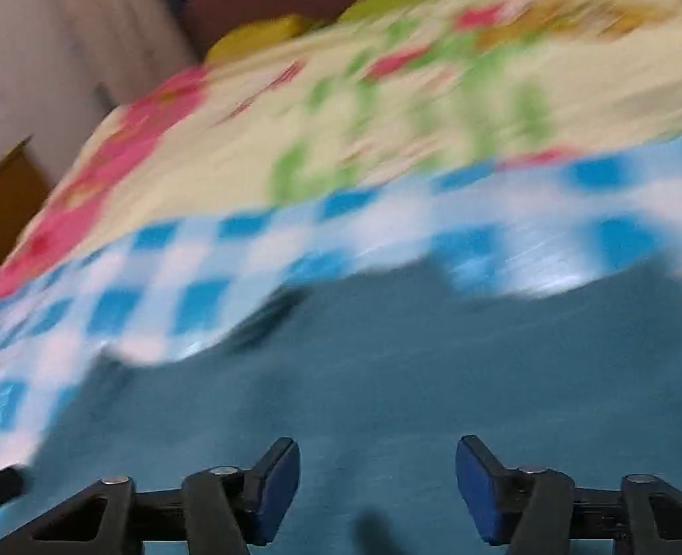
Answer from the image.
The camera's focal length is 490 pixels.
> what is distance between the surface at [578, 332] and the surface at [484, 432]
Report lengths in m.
0.067 m.
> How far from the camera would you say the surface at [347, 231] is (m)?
0.373 m.
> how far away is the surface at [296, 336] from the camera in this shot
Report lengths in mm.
309 mm.
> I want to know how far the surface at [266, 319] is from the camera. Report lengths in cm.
32.4 cm.
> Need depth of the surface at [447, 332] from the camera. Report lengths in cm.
25.7 cm.
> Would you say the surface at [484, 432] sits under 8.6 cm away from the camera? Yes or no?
No.
